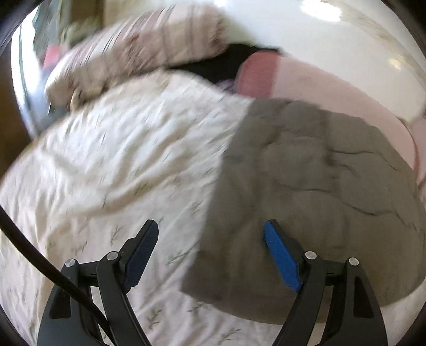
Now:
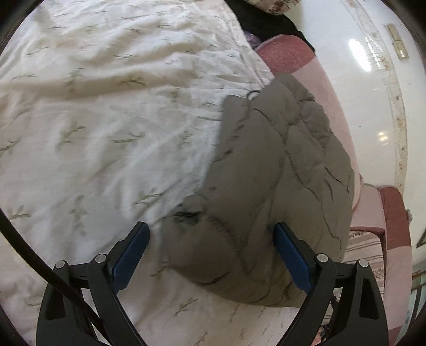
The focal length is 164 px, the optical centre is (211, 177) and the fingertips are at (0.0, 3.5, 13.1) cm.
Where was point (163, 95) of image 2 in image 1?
[169, 185]
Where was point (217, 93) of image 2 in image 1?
[214, 156]
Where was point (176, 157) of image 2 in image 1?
[192, 224]
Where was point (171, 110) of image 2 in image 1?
[177, 193]
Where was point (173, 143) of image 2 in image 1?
[186, 216]
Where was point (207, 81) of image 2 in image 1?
[203, 151]
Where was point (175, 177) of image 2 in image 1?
[195, 238]
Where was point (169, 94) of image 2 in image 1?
[173, 182]
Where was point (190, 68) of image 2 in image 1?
[181, 153]
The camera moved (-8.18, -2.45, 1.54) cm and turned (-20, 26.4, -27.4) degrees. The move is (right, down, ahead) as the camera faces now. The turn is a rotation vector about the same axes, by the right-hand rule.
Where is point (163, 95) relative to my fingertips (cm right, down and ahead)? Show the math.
Same point in image 1: (169, 185)
Lens distortion: large, but it has little effect on this depth
With the camera's turn undone = (169, 185) rotated by (20, -26.4, 27.4) degrees = (83, 70)
Disparity in x = 83 - 163 = -80 px
Pixels from centre = 83 - 211 = -128 px
Depth = (focal length × move right - pixels from centre × move ahead) / disparity = (164 × (-8.18) - (-128) × 1.54) / (-80) = (-1341.52 - (-197.12)) / (-80) = -1144.4 / (-80) = 14.3 cm
Right of the camera ≈ -4.8 cm
Down from the camera ≈ -8.2 cm
Offset = (right, down, depth) - fingertips = (-4.8, -8.2, 14.3) - (0.0, 3.5, 13.1) = (-4.8, -11.7, 1.2) cm
Between the fingers? no
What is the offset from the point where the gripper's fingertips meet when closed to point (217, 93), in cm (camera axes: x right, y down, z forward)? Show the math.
Same point in image 1: (214, 156)
Lens distortion: small
With the camera's turn undone = (214, 156) rotated by (20, -26.4, 27.4) degrees = (159, 73)
Disparity in x = 159 - 217 = -58 px
Pixels from centre = 159 - 211 = -52 px
Depth = (focal length × move right - pixels from centre × move ahead) / disparity = (164 × (-8.18) - (-52) × 1.54) / (-58) = (-1341.52 - (-80.08)) / (-58) = -1261.44 / (-58) = 21.7 cm
Right of the camera ≈ 0.8 cm
Down from the camera ≈ -12.4 cm
Offset = (right, down, depth) - fingertips = (0.8, -12.4, 21.7) - (0.0, 3.5, 13.1) = (0.8, -15.9, 8.6) cm
Between the fingers? no
